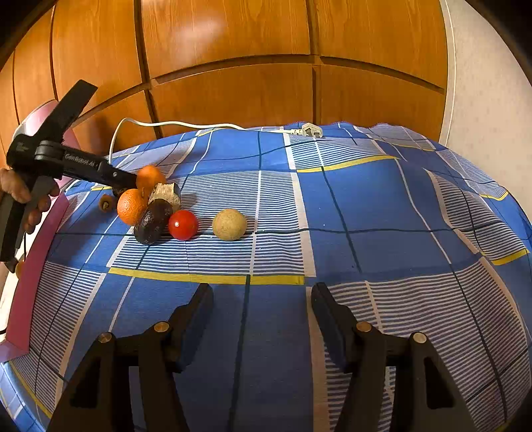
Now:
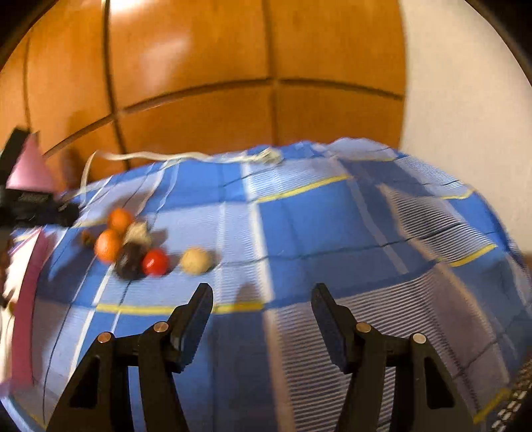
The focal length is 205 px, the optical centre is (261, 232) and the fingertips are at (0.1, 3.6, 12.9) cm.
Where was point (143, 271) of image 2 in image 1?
[168, 232]
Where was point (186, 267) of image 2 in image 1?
[217, 231]
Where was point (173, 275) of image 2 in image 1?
[202, 238]
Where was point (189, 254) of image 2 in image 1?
[221, 218]
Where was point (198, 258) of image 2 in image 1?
[230, 223]
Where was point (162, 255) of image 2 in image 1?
[191, 218]
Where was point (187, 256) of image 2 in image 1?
[219, 220]
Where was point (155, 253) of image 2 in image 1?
[183, 215]
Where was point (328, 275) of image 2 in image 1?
[373, 255]
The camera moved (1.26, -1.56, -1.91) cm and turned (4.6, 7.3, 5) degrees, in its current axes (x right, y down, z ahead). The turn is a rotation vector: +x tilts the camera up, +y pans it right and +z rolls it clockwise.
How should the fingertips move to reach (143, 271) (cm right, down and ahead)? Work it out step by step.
In image 1: (168, 232)
Lens distortion: too large to triangulate
Estimated depth ≈ 17.0 cm
Right of the camera ≈ -11.3 cm
Down from the camera ≈ 3.8 cm
Offset = (right, down, depth) - fingertips = (-11.3, 3.8, 17.0) - (0.1, 3.6, 12.9) = (-11.4, 0.2, 4.1) cm
Between the fingers? no
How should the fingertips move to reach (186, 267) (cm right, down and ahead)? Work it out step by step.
In image 1: (217, 231)
Lens distortion: too large to triangulate
Estimated depth ≈ 17.0 cm
Right of the camera ≈ -6.6 cm
Down from the camera ≈ 3.1 cm
Offset = (right, down, depth) - fingertips = (-6.6, 3.1, 17.0) - (0.1, 3.6, 12.9) = (-6.7, -0.5, 4.1) cm
Between the fingers? no
